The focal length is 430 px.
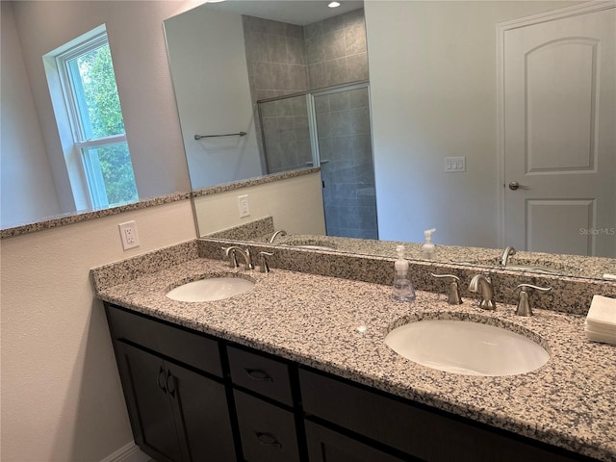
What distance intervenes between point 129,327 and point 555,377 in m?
1.49

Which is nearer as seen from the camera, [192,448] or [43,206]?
[192,448]

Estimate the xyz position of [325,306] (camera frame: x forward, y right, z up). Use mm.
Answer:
(1385, 57, -241)

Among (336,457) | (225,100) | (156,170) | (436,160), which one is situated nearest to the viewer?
(336,457)

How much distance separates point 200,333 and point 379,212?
0.76 m

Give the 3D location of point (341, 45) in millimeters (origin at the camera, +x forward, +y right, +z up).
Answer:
(1551, 119, 663)

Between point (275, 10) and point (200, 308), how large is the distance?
1208mm

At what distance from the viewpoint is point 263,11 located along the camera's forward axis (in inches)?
70.9

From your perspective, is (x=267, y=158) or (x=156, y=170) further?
(x=156, y=170)

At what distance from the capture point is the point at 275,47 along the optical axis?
1.75 meters

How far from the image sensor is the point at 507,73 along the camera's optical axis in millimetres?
1209

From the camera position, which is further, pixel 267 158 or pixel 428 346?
pixel 267 158

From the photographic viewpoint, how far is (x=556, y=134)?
3.83 ft

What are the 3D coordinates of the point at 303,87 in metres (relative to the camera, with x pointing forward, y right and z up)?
(1.72, -0.02, 0.57)

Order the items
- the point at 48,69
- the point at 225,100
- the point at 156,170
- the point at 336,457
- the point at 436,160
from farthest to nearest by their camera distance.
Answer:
the point at 48,69 → the point at 156,170 → the point at 225,100 → the point at 436,160 → the point at 336,457

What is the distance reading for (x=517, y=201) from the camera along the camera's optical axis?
1.28m

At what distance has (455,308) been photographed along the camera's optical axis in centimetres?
128

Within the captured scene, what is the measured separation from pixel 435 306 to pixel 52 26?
9.99ft

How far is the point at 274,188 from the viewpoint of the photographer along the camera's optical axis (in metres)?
2.01

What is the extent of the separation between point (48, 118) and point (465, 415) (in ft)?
11.7

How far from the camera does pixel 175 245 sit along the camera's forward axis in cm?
210

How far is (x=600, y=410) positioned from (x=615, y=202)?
58cm

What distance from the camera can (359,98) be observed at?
1.55m
